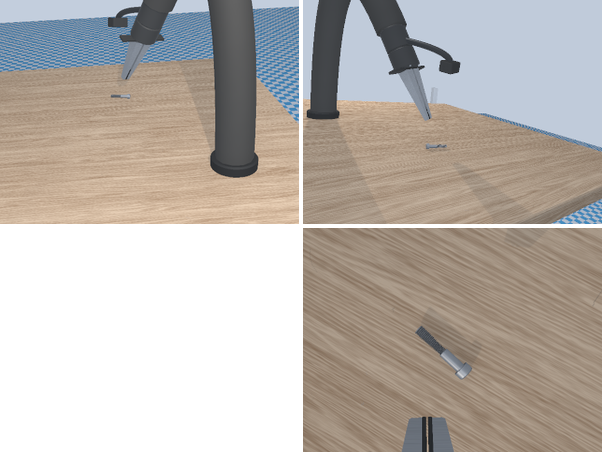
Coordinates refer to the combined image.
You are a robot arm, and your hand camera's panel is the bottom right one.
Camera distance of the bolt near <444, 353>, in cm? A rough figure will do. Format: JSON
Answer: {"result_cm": 17}
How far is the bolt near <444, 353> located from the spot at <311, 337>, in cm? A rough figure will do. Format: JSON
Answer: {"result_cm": 12}
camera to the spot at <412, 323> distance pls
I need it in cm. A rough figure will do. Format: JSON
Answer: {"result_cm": 18}
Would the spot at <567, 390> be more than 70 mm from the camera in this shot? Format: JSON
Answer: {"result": true}
